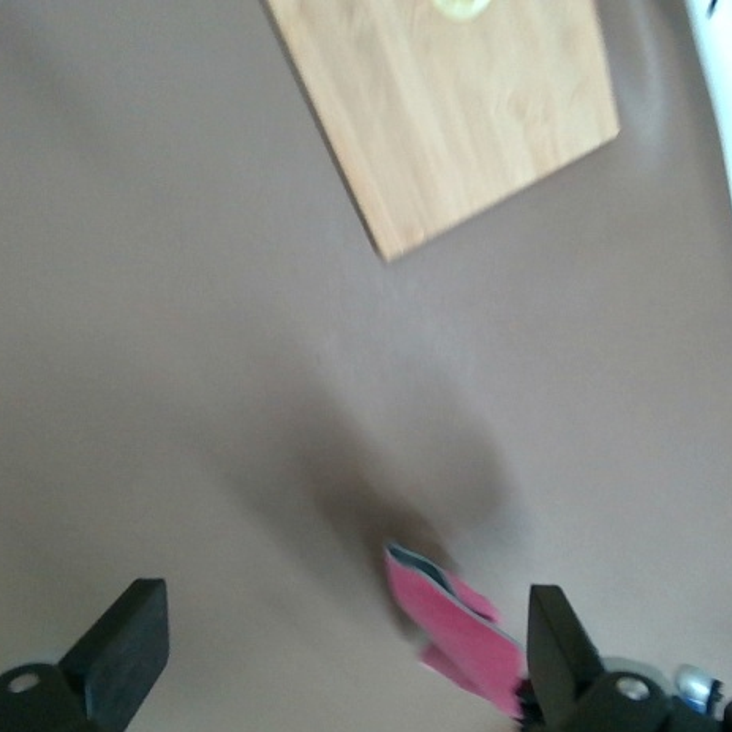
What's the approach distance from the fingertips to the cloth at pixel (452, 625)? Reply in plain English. Looking down the gripper's axis, the fingertips are behind the cloth at pixel (452, 625) by 38 cm.
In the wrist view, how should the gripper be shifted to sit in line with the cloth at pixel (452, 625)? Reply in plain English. The alignment correction needed for the cloth at pixel (452, 625) in the end effector's frame is 7 cm right and 19 cm down.
